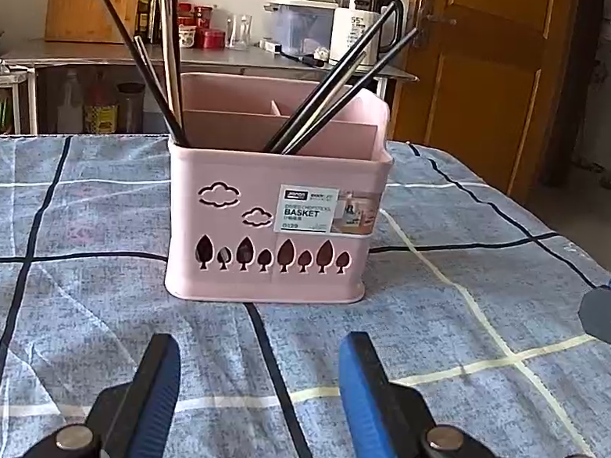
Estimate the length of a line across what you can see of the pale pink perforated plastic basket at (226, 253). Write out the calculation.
Actual size ≈ 13.6 cm
Edge pixels: (171, 186), (383, 192)
Size in pixels = √((383 - 171)² + (192 - 186)²) = 212 px
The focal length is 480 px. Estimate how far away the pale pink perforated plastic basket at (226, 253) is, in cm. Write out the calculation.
Distance from the camera = focal length · actual size / size in pixels = 480 · 13.6 / 212 = 30.8 cm
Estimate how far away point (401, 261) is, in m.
0.399
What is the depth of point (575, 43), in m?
2.526
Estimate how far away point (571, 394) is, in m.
0.255
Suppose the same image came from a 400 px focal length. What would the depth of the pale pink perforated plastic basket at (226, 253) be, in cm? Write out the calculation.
Distance from the camera = focal length · actual size / size in pixels = 400 · 13.6 / 212 = 25.7 cm
